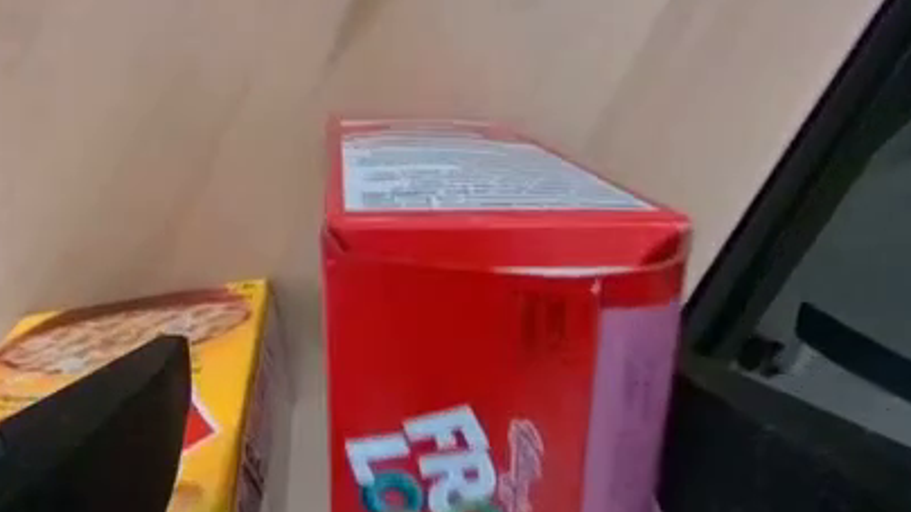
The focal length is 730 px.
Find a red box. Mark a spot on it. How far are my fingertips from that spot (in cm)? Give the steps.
Where the fingertips would meet: pixel (417, 373), depth: about 11.0 cm
Red box: pixel (508, 265), depth: about 8.1 cm
Ahead = object depth - fingertip depth = 8.1 - 11.0 = -2.9 cm
Right of the fingertips: about 0.7 cm
Down from the fingertips: about -1.7 cm
Distance = sqrt(ahead^2 + right^2 + down^2) = sqrt((-2.9)^2 + 0.7^2 + (-1.7)^2) = 3.4 cm
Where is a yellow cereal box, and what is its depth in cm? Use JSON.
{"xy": [62, 343], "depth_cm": 18.6}
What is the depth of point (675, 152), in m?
0.204
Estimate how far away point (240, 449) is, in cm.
13.1
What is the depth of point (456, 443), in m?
0.085
